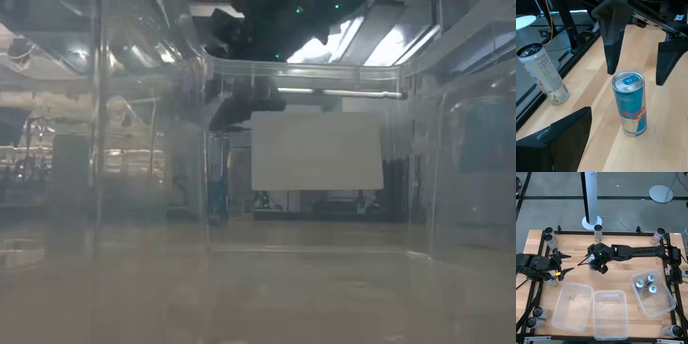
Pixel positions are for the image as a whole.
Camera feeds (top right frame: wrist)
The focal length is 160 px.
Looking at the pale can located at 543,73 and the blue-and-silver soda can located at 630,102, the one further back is the pale can.
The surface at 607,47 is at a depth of 7.2 inches.
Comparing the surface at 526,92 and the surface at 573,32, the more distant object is the surface at 573,32.
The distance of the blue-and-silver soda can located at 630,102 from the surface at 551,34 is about 121.0 inches.
